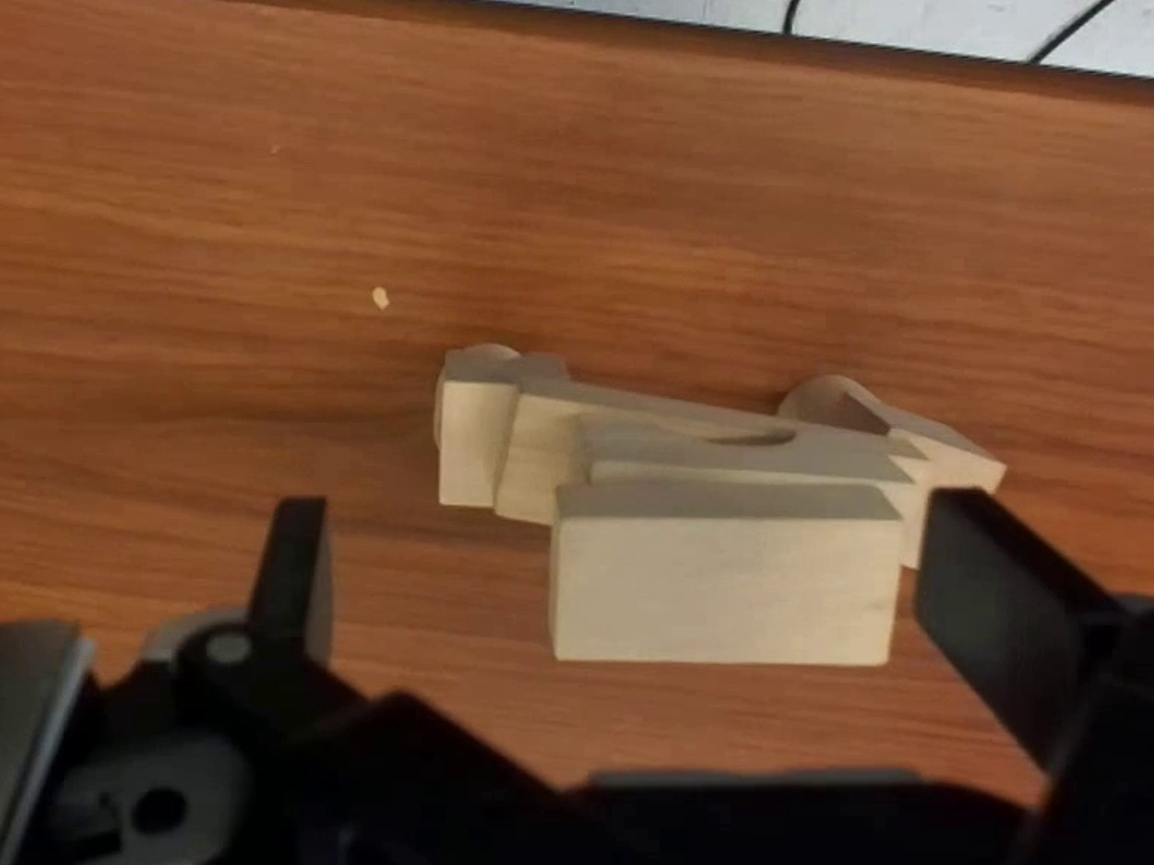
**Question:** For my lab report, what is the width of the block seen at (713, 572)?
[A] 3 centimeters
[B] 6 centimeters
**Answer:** A

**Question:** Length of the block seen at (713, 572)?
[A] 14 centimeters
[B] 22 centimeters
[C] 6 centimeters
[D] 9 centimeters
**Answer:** C

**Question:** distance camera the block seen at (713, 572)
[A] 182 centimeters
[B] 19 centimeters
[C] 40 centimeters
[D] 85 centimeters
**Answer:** B

